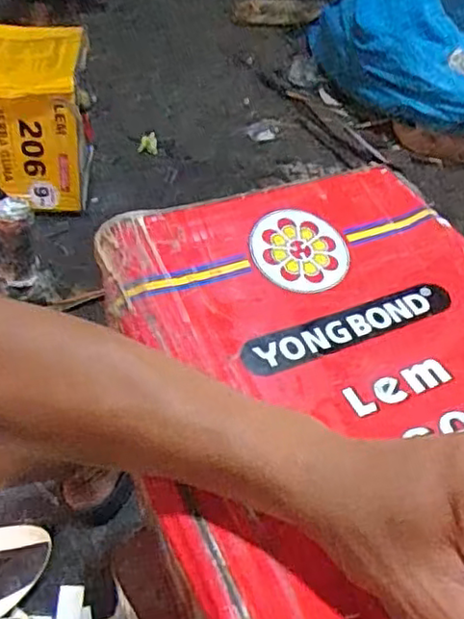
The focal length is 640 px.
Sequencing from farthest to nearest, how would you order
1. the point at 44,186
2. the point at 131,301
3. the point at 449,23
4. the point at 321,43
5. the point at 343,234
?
1. the point at 321,43
2. the point at 449,23
3. the point at 44,186
4. the point at 343,234
5. the point at 131,301

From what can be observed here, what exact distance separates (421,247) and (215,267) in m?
0.142

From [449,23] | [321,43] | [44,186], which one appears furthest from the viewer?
[321,43]

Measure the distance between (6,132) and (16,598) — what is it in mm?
644

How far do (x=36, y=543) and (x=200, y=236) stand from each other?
48.5 centimetres

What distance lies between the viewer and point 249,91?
4.704 ft

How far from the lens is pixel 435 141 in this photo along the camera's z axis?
1.318 m

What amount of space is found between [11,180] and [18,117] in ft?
0.358

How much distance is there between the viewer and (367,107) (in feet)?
4.495

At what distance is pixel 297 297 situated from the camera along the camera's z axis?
1.338 ft

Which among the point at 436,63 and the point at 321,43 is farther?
the point at 321,43

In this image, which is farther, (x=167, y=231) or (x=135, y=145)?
(x=135, y=145)

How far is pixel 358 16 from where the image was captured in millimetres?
1336

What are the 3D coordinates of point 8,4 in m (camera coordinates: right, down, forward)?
(-0.545, -0.740, 1.591)

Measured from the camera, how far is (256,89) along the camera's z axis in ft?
4.723

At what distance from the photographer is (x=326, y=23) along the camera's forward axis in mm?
1472

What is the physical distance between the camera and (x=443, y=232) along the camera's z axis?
0.446 meters

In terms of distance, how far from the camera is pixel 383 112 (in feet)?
4.401

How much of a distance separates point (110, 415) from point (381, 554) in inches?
5.10

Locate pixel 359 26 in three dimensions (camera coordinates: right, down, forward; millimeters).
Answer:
(259, -574, 1342)

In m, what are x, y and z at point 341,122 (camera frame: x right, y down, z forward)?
(0.236, -0.403, 1.420)

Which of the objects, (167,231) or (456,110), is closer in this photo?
(167,231)

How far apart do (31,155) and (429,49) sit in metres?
0.766
